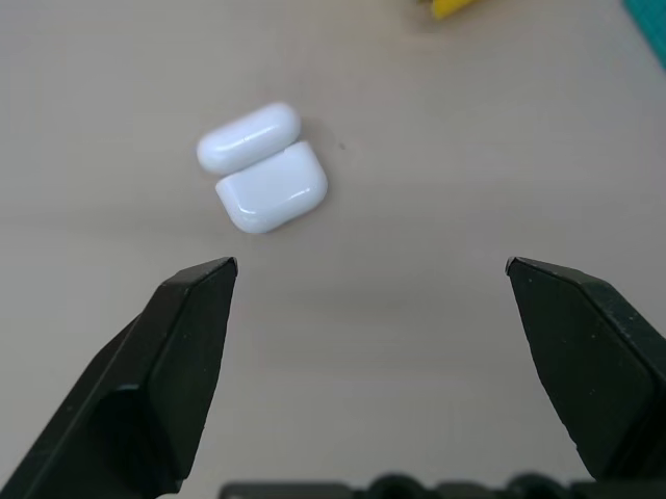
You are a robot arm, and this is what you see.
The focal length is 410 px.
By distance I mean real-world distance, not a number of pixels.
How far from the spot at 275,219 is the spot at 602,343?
~15.2 centimeters
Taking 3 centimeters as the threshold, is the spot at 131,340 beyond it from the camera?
yes
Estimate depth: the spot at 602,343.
~6.8 centimeters
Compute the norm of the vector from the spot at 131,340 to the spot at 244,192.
~13.7 centimeters
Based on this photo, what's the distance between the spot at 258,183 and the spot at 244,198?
~1.0 centimeters
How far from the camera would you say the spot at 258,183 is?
~19.4 centimeters
